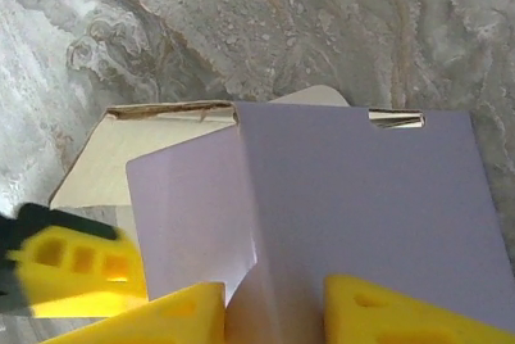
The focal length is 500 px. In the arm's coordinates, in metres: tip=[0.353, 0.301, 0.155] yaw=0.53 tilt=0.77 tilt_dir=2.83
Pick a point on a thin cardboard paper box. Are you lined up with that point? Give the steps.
Thin cardboard paper box: pixel (372, 190)
Spot straight below the gripper: (276, 303)
Error right in the image ≈ 0.004 m
Error up in the image ≈ 0.019 m
Image right, in the arm's axes = (cos(yaw), sin(yaw)) = (cos(0.53), sin(0.53)) = (0.863, 0.506)
Image up, in the arm's axes = (-sin(yaw), cos(yaw)) = (-0.506, 0.863)
Move = error right * image right + error up * image up = 0.004 * (0.863, 0.506) + 0.019 * (-0.506, 0.863) = (-0.006, 0.018) m
New position = tip + move = (0.353, 0.301) + (-0.006, 0.018) = (0.347, 0.319) m
Distance to move = sqrt((-0.006)^2 + 0.018^2) = 0.019 m
Lined up (within 0.02 m)? 0.019 < 0.02, so yes
